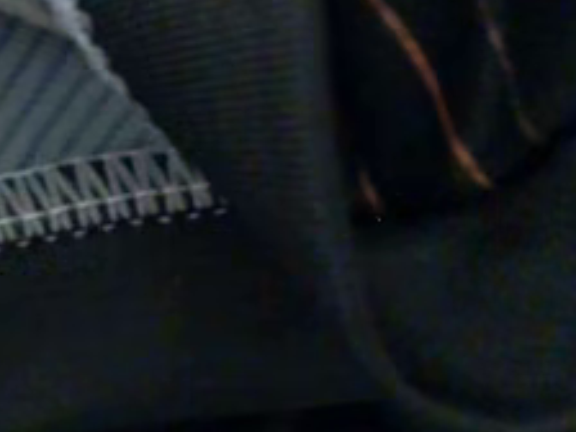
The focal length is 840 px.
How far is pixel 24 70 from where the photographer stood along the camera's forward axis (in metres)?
0.073

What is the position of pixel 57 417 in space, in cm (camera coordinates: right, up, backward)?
(-2.2, -1.9, -7.8)

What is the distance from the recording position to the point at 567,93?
0.247 feet

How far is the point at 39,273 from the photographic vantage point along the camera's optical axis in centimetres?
7.5

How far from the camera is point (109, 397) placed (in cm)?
7.7

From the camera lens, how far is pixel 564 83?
2.97 inches

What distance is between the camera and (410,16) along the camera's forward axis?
0.237 feet

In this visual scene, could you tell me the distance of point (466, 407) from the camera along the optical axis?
7.7 centimetres

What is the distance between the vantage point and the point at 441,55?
0.074 metres

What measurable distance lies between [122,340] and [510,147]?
1.53 inches

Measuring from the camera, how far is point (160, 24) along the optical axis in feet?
0.217

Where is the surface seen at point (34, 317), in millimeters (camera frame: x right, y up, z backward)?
(-24, -10, -76)

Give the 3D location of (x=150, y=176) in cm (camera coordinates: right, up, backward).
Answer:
(-1.2, 0.4, -7.4)
